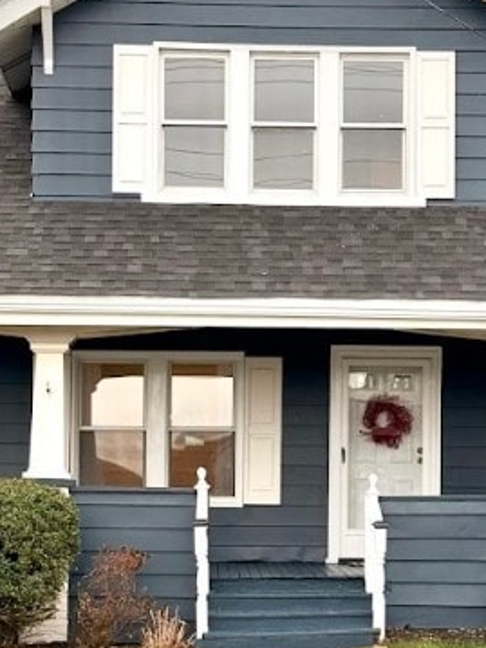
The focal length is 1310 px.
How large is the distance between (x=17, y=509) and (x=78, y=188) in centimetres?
377

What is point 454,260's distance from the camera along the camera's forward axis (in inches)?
497

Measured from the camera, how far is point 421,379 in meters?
14.0

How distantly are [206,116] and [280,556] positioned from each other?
4.62 metres

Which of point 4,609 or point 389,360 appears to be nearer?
point 4,609

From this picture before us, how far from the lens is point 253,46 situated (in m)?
13.6

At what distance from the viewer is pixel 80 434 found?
13.8 meters

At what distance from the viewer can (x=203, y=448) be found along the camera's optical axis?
13800 mm

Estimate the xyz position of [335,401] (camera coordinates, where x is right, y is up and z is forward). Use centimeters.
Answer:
(98, -83, 1387)

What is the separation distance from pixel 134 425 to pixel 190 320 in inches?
84.8

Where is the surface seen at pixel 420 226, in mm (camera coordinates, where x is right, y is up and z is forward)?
(1769, 967, 13148)

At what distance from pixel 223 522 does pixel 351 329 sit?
256cm

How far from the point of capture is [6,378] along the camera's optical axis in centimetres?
1387

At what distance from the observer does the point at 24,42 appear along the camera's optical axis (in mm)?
13901

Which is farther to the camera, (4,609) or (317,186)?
(317,186)

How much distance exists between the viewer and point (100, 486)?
43.1 ft

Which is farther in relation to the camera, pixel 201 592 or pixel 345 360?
pixel 345 360

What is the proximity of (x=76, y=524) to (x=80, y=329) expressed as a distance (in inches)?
72.0

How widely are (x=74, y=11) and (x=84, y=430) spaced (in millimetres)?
4256

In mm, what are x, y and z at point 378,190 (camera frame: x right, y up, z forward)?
(1401, 1370, 13654)

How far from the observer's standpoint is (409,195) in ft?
44.2
